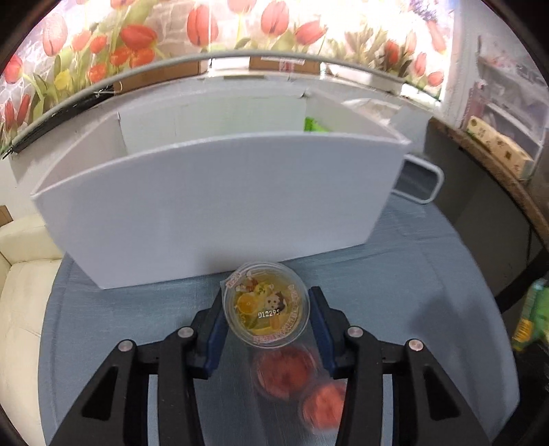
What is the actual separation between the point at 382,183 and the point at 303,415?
184 millimetres

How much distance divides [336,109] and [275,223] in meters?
0.168

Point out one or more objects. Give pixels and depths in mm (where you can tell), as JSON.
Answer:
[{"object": "green packet", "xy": [314, 124], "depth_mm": 248}, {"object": "white box", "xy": [213, 202], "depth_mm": 124}, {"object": "cream sofa", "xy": [21, 292]}, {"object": "yellow jelly cup", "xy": [266, 304], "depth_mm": 106}]

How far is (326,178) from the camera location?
0.132 m

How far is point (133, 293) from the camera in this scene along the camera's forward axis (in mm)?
160

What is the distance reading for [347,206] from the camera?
15.9 centimetres

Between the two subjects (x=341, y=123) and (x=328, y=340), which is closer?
(x=328, y=340)

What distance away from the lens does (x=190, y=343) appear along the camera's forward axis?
7.3cm

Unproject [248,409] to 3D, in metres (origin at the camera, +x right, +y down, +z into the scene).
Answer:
(-0.016, 0.118, 0.108)

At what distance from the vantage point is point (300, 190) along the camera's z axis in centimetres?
13.5

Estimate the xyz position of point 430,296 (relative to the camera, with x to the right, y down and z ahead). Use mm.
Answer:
(168, 62, 169)

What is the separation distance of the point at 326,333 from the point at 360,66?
573mm

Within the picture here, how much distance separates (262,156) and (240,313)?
8.4 cm

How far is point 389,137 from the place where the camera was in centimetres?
14.3

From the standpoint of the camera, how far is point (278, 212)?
145 millimetres

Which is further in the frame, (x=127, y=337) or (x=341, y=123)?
(x=341, y=123)

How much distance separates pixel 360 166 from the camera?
0.429 ft

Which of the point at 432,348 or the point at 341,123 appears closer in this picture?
the point at 432,348
